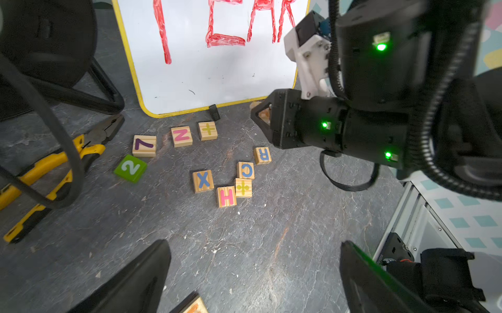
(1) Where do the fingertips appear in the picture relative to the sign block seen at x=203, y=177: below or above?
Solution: below
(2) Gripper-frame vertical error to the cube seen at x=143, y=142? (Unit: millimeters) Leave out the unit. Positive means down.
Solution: 21
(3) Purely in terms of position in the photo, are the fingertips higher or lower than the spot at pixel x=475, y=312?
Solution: higher
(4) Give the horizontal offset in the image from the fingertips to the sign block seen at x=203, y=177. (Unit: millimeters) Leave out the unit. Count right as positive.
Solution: -81
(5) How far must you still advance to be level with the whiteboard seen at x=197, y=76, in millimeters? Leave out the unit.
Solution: 252
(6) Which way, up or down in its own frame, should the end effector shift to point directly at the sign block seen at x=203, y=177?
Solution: down
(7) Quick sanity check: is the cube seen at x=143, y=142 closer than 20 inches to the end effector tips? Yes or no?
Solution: yes
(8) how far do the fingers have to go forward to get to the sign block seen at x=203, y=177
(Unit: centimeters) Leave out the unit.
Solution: 17.3
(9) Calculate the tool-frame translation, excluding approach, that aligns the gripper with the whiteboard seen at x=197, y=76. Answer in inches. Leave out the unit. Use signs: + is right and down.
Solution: (-3.6, -2.4)
